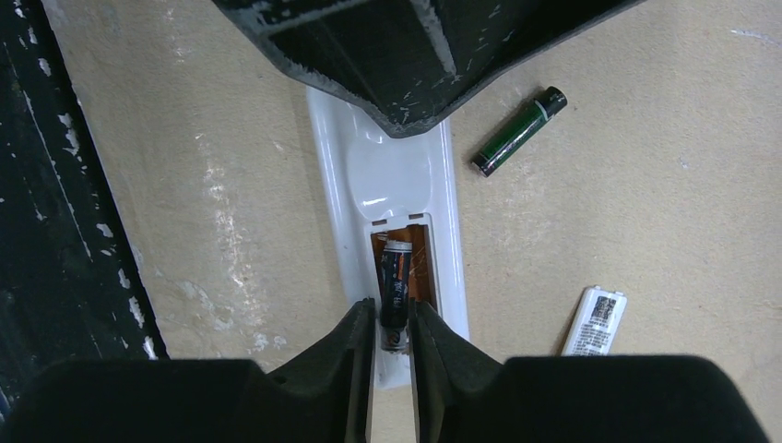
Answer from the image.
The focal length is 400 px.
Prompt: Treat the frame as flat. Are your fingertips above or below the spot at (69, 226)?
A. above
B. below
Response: B.

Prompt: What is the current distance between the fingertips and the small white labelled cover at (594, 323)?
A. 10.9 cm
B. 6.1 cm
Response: A.

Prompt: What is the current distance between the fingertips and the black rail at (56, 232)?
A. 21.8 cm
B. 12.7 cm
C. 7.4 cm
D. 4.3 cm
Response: B.

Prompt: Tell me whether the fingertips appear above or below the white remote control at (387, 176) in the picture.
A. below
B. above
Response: A.

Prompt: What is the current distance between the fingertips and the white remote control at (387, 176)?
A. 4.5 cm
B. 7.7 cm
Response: A.

